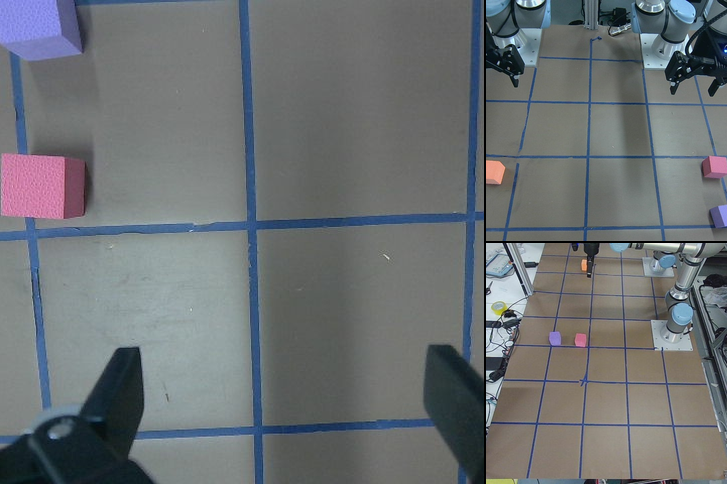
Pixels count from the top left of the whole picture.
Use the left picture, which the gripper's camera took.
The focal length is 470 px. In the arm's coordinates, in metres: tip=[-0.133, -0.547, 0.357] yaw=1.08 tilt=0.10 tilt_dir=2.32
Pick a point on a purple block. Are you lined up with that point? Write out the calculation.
Purple block: at (33, 25)
Going straight down, the gripper lands at: (256, 240)
Offset right in the image: about -0.201 m
Offset up in the image: about 0.207 m
Image right, in the arm's axes = (cos(yaw), sin(yaw)) = (cos(1.08), sin(1.08)) = (0.471, 0.882)
Image up, in the arm's axes = (-sin(yaw), cos(yaw)) = (-0.882, 0.471)
Move = offset right * image right + offset up * image up = -0.201 * (0.471, 0.882) + 0.207 * (-0.882, 0.471) = (-0.277, -0.080) m
New position = tip + move = (-0.133, -0.547) + (-0.277, -0.080) = (-0.410, -0.627) m
Length of the move = sqrt((-0.277)^2 + (-0.080)^2) = 0.288 m
Lined up (within 0.02 m)? 0.288 >= 0.02, so no
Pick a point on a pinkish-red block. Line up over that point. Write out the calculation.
Pinkish-red block: at (42, 187)
Going straight down, the gripper lands at: (256, 240)
Offset right in the image: about -0.204 m
Offset up in the image: about 0.061 m
Image right, in the arm's axes = (cos(yaw), sin(yaw)) = (cos(1.08), sin(1.08)) = (0.471, 0.882)
Image up, in the arm's axes = (-sin(yaw), cos(yaw)) = (-0.882, 0.471)
Move = offset right * image right + offset up * image up = -0.204 * (0.471, 0.882) + 0.061 * (-0.882, 0.471) = (-0.150, -0.151) m
New position = tip + move = (-0.133, -0.547) + (-0.150, -0.151) = (-0.283, -0.698) m
Length of the move = sqrt((-0.150)^2 + (-0.151)^2) = 0.213 m
Lined up before the move (within 0.02 m)? 0.213 >= 0.02, so no
